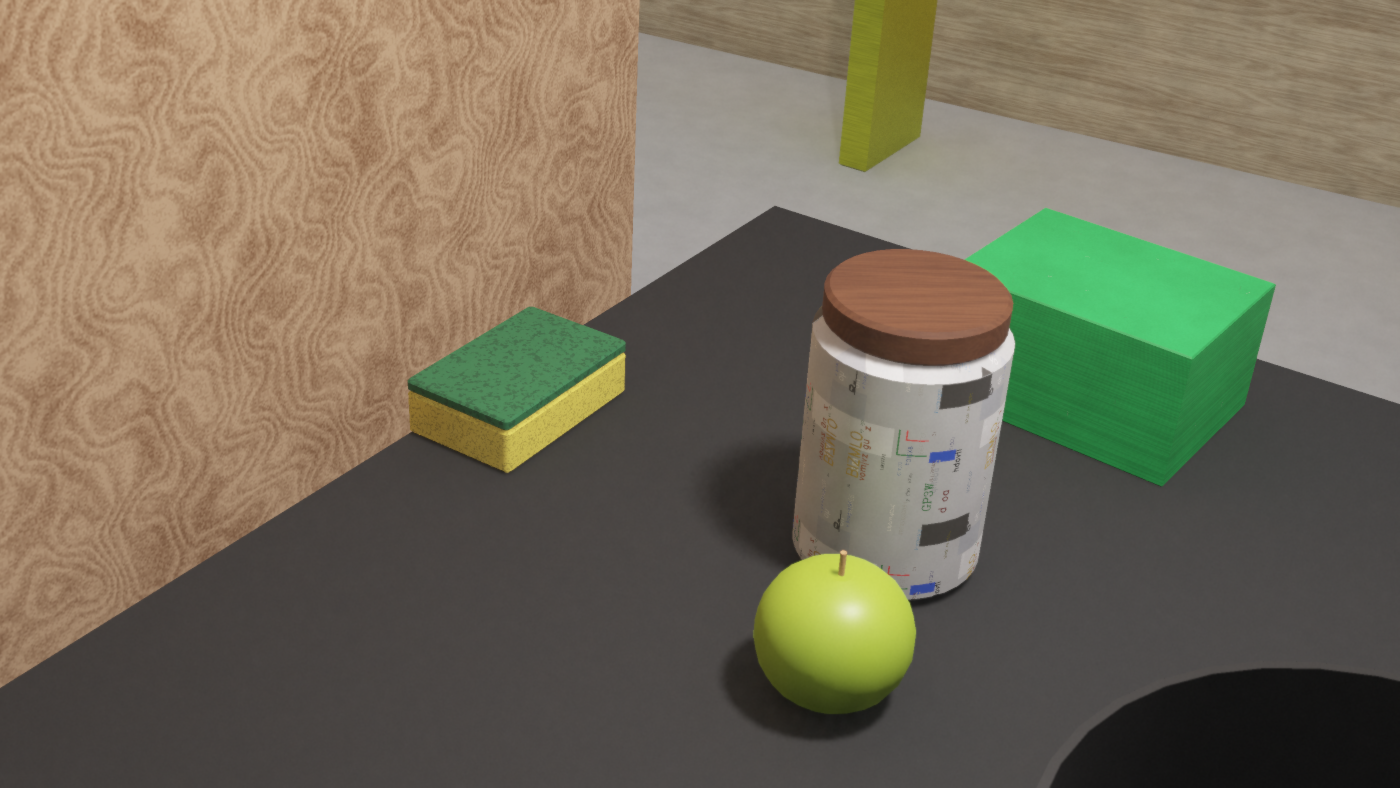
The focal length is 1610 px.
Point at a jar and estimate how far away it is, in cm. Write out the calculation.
Location: (904, 415)
Edge pixels: (805, 406), (998, 439)
Size in pixels = √((998 - 805)² + (439 - 406)²) = 196 px
True size ≈ 7.9 cm
Distance from the camera = focal length · true size / size in pixels = 1610 · 7.9 / 196 = 64.9 cm
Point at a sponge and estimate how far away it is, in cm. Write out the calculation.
Location: (516, 387)
Edge pixels: (433, 440), (609, 335)
Size in pixels = √((609 - 433)² + (440 - 335)²) = 205 px
True size ≈ 10.4 cm
Distance from the camera = focal length · true size / size in pixels = 1610 · 10.4 / 205 = 81.7 cm
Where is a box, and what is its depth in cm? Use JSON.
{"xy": [1123, 342], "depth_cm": 75.1}
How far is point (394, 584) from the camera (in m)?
0.679
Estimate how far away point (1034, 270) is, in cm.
80.0
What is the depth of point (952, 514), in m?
0.660
